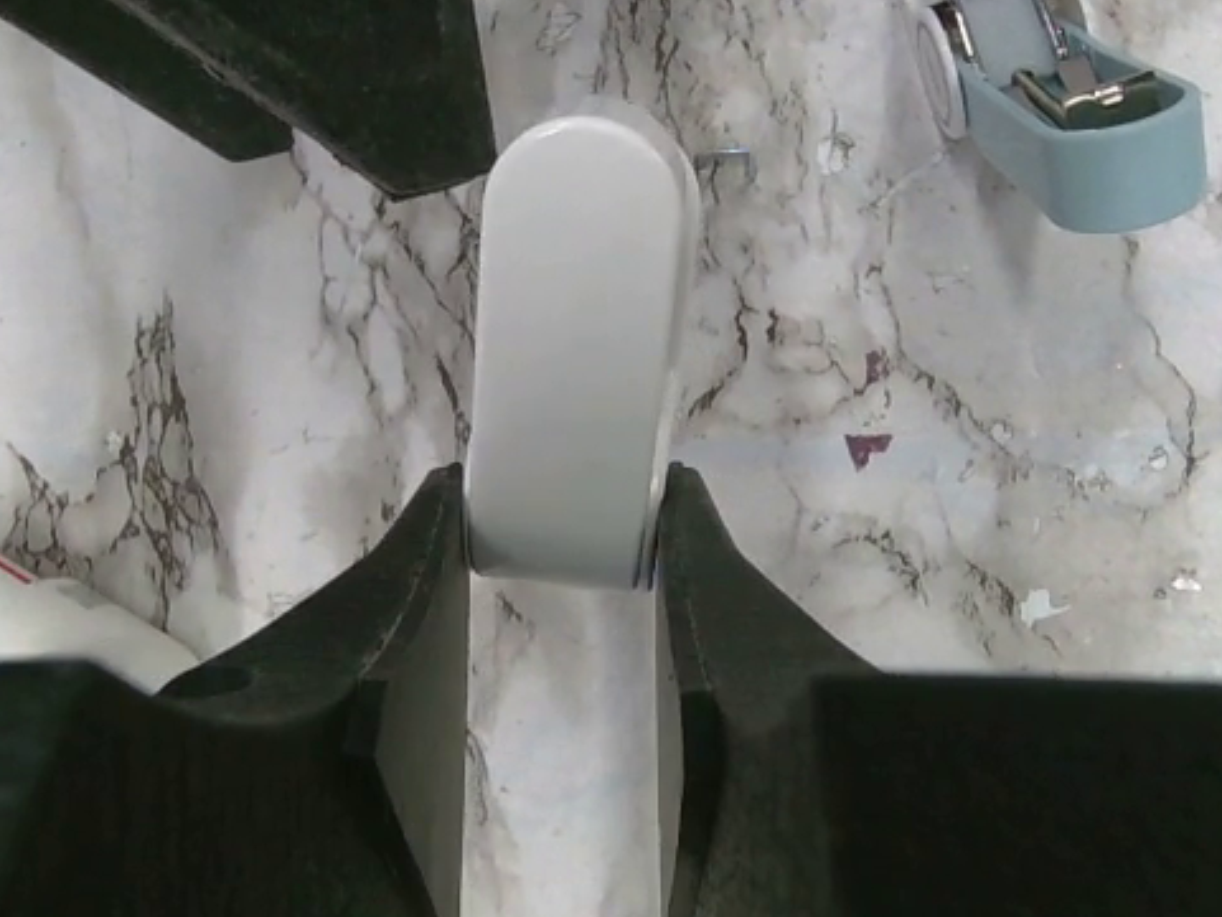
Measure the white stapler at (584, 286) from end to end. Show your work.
Real size ≈ 5.9 cm
Endpoints: (555, 580), (603, 100)
Apparent size = √((603 − 555)² + (580 − 100)²) = 482 px
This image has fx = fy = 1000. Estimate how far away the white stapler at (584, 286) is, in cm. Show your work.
Depth = focal length × real size ÷ apparent size = 1000 × 5.9 ÷ 482 = 12.2 cm
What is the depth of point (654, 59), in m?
0.222
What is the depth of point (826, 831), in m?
0.042
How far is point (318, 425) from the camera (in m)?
0.236
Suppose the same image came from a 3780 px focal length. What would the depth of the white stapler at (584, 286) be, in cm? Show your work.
Depth = focal length × real size ÷ apparent size = 3780 × 5.9 ÷ 482 = 46.3 cm
